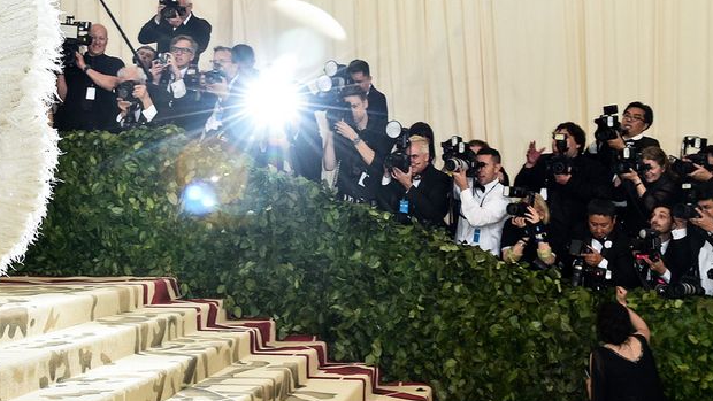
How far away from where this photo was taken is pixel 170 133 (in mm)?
6478

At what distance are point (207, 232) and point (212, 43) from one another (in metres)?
4.29

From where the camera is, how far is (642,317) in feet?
19.8

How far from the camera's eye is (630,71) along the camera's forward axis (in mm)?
9367

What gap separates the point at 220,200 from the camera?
6.34m

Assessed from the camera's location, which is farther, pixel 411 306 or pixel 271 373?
pixel 411 306

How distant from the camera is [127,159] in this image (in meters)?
6.39

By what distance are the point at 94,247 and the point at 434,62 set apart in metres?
4.35

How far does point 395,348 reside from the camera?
6.24 m

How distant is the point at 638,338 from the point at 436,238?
4.10 ft

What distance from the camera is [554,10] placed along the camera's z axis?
31.1ft

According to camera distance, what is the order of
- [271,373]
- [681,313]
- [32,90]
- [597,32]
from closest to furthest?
[32,90] < [271,373] < [681,313] < [597,32]

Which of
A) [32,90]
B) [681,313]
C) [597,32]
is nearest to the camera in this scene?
[32,90]

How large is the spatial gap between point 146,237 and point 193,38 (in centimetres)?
233

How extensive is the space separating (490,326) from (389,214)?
0.90 meters

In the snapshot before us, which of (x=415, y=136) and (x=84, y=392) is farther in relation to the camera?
(x=415, y=136)

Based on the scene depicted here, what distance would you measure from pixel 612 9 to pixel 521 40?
0.84 metres

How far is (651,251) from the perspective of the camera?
637cm

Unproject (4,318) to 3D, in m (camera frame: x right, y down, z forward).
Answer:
(-1.46, 0.50, 4.02)

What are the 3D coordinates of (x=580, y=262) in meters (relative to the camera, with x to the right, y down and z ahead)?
(1.36, 0.38, 6.38)

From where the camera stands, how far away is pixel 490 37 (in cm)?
953

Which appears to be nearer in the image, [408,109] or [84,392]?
[84,392]

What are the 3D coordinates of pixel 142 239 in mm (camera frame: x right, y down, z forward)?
(-1399, 258, 6403)
